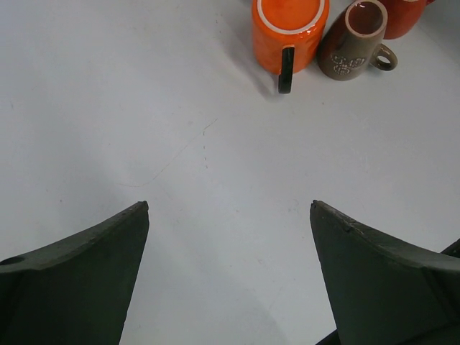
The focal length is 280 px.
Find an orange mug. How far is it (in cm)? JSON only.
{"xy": [288, 26], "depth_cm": 29.2}
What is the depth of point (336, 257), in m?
0.112
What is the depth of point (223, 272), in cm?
37.2
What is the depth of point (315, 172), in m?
0.364
